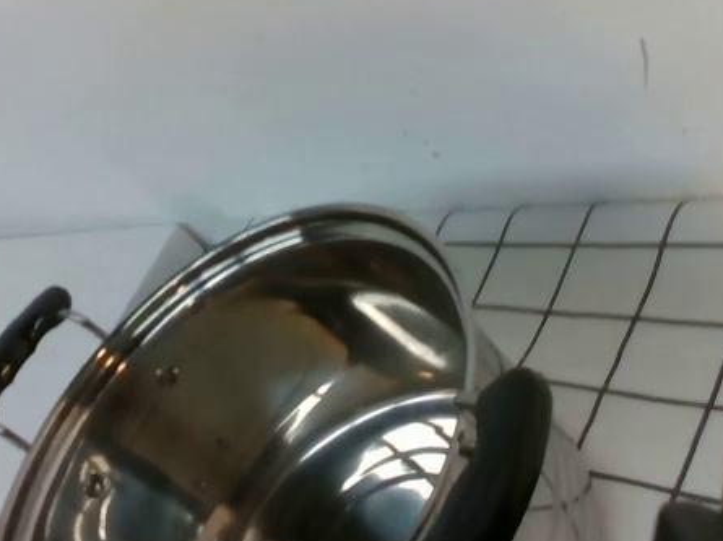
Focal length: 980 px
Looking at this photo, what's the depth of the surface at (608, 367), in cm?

45.8 cm

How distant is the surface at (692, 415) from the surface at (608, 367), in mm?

51 mm

